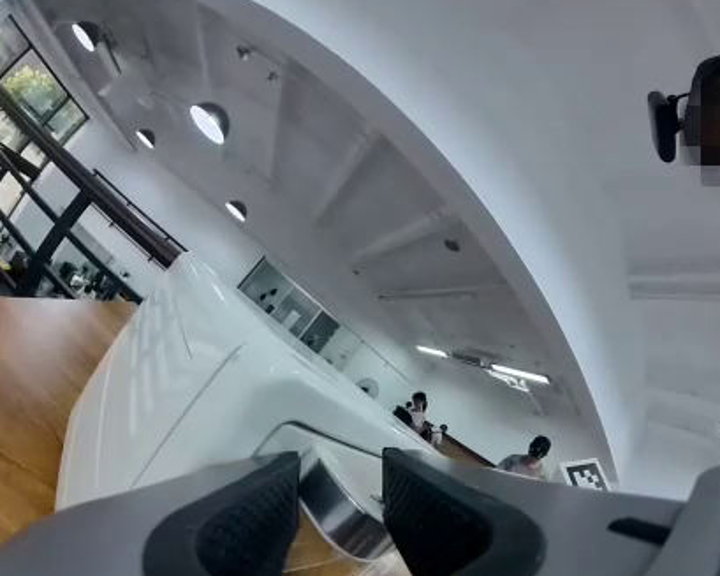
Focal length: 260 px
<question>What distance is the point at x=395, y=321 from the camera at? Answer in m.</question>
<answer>5.93 m.</answer>
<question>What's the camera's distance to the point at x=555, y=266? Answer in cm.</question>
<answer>170 cm.</answer>
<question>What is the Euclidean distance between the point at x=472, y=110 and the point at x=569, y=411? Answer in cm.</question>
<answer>520 cm.</answer>
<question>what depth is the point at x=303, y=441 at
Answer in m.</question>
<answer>0.10 m.</answer>
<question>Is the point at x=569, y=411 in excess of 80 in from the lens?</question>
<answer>Yes.</answer>
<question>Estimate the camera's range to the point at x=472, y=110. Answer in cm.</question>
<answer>148 cm.</answer>
